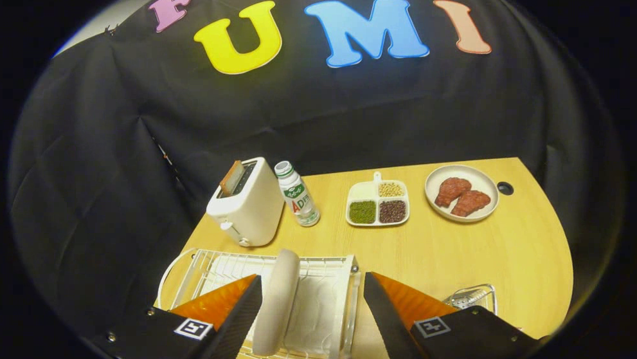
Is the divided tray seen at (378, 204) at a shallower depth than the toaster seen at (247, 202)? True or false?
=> false
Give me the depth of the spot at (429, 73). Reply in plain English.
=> 52.5 centimetres, roughly.
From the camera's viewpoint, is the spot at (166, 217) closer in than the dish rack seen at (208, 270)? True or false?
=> false
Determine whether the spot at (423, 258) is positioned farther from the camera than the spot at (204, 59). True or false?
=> false
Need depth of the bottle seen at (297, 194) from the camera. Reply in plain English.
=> Looks like 44.9 centimetres.
